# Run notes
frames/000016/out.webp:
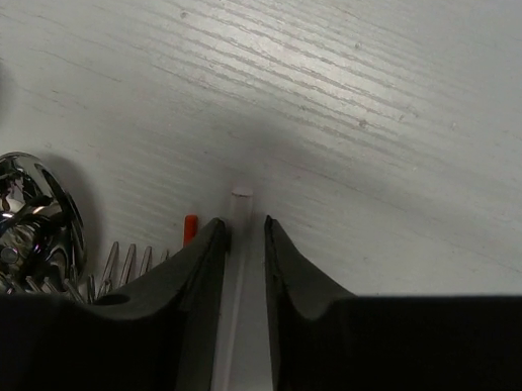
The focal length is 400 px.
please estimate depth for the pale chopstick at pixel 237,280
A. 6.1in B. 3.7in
A
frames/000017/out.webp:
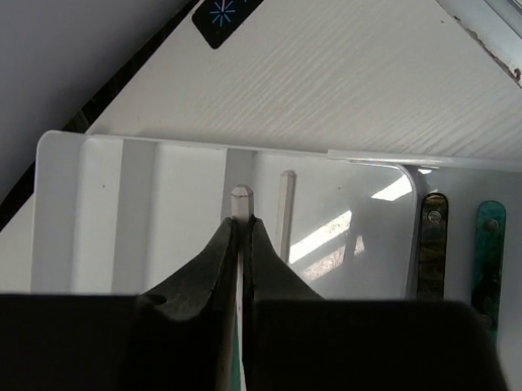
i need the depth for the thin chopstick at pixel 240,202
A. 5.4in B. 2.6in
A
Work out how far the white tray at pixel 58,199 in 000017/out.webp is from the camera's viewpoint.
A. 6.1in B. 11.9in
B
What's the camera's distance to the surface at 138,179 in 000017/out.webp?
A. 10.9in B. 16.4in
A
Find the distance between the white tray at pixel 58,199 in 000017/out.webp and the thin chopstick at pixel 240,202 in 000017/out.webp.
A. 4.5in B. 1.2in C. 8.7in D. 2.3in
C
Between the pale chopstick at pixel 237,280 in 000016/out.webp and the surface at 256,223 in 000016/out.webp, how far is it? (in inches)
1.0in.
